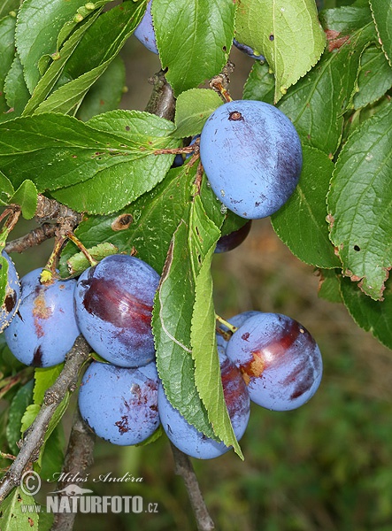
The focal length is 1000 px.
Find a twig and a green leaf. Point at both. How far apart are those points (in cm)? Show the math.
Twig: pixel (75, 465), depth ≈ 38.3 cm
Green leaf: pixel (208, 330), depth ≈ 31.2 cm
Offset across the image ≈ 7.5 cm
Depth offset = 38.3 - 31.2 = 7.1 cm
Distance = √(offset across the image² + depth offset²) = √(7.5² + 7.1²) = 10.3 cm
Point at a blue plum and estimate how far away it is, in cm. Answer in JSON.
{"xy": [250, 157], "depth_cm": 31.0}
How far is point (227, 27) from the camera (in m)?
0.33
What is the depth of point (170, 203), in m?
0.35
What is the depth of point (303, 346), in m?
0.36
